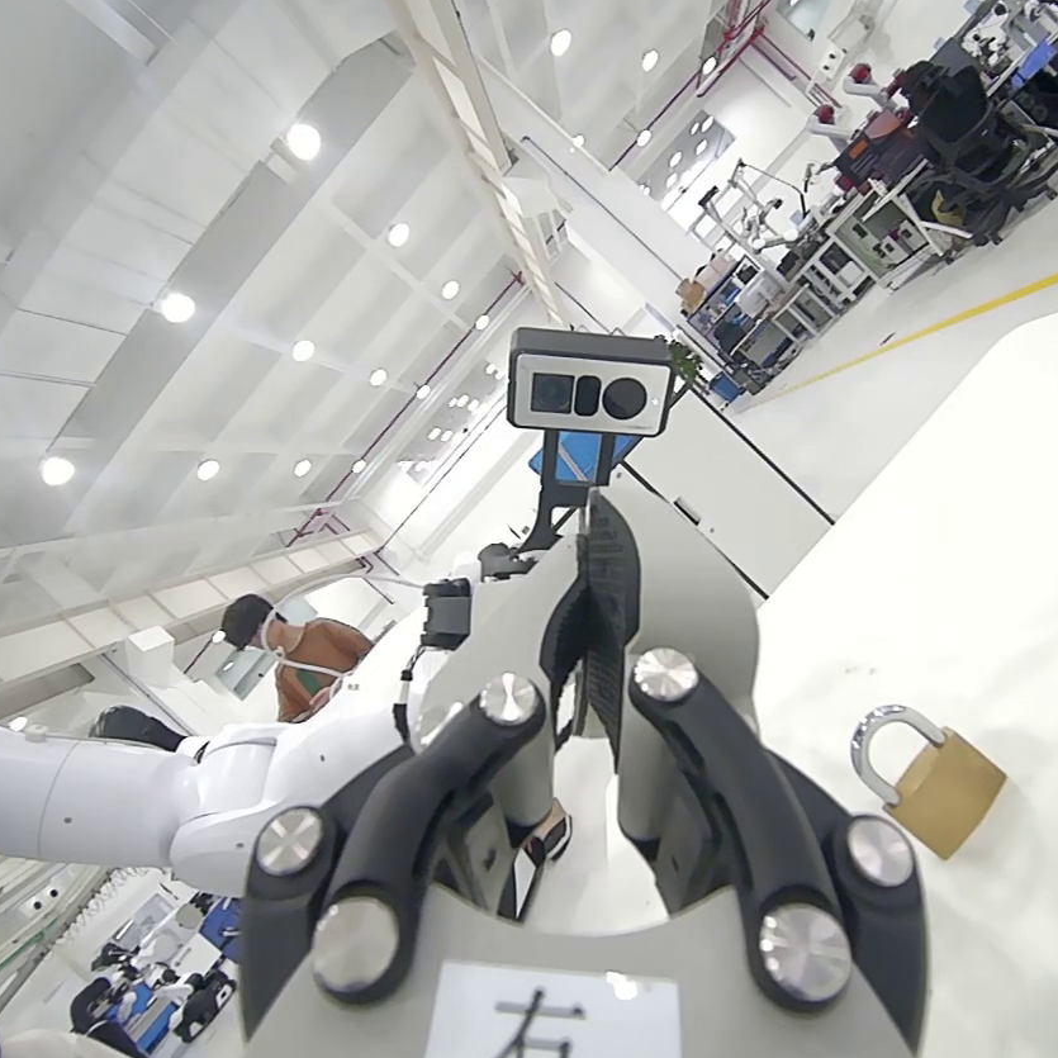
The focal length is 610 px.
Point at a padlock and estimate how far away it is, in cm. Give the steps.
Pixel: (949, 788)
Opposite edges: (861, 723), (980, 821)
Apparent size = √((980 - 861)² + (821 - 723)²) = 154 px
True size ≈ 6.2 cm
Distance = focal length × true size / apparent size = 610 × 6.2 / 154 = 24.6 cm
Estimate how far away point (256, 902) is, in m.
0.064
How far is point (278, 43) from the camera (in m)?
2.924
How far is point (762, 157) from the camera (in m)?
5.638
